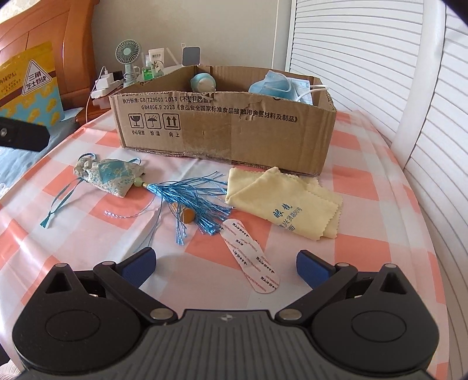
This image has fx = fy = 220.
Q: Work out how far the long white strip is from the camera's viewpoint.
[1] 15.1 cm
[2] 1.6 cm
[3] 7.1 cm
[4] 3.4 cm
A: 1
Q: Report the depth value at the folded yellow cloth.
[1] 18.5 cm
[2] 35.8 cm
A: 1
Q: Edge to edge, how wide is the long white strip?
A: 2.1 cm
